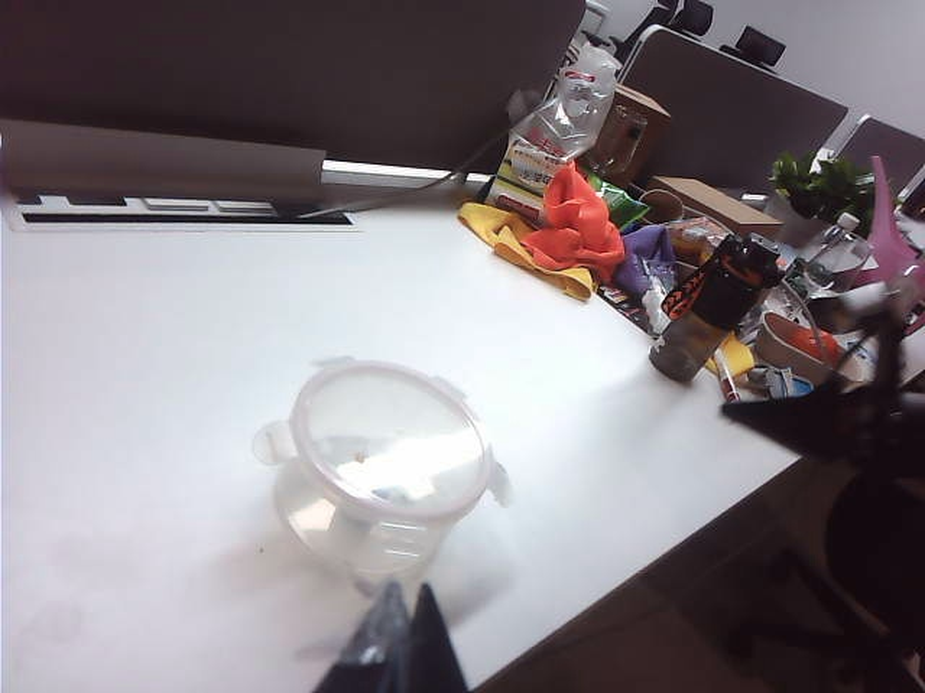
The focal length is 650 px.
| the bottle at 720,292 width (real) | 87 millimeters |
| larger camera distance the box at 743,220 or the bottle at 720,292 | the box |
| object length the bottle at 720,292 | 218 millimeters |
